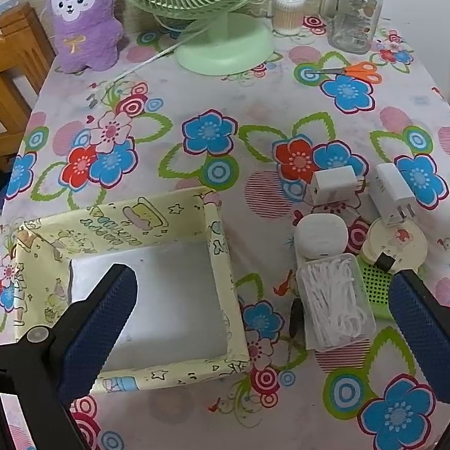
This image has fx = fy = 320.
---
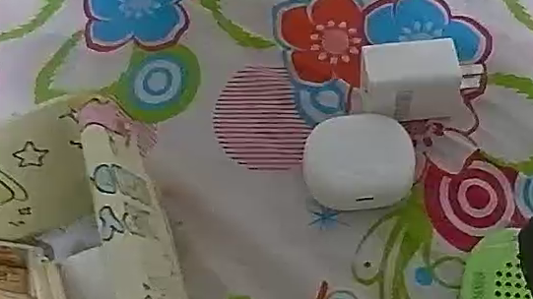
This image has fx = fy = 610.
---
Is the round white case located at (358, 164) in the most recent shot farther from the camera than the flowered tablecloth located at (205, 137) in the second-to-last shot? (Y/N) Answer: N
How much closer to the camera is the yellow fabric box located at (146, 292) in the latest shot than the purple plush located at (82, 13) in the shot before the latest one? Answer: 23.3 cm
